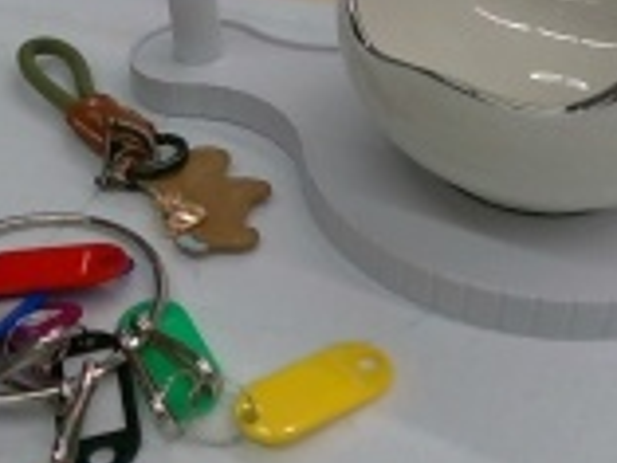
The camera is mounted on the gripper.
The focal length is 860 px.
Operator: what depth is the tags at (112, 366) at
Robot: I'd estimate 23.4 cm.
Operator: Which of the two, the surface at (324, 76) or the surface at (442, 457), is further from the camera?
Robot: The surface at (324, 76), I'd say.
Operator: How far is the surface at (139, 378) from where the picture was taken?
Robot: Estimated at 23.5 cm.
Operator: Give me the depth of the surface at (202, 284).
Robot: It's 26.9 cm away.
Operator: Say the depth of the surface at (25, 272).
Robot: Depth: 25.4 cm.
